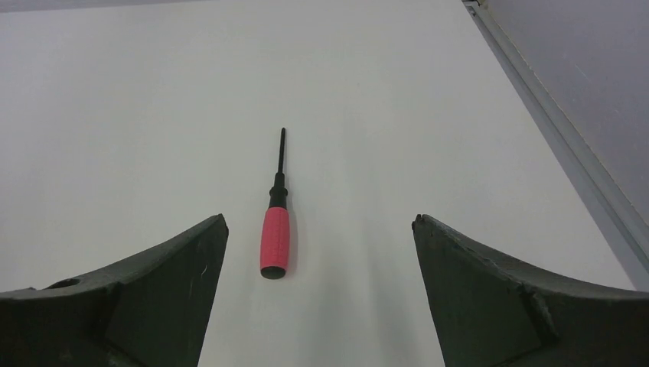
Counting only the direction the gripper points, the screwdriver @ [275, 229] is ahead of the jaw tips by 51 mm.
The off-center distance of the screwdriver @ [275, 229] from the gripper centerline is 34 mm left.
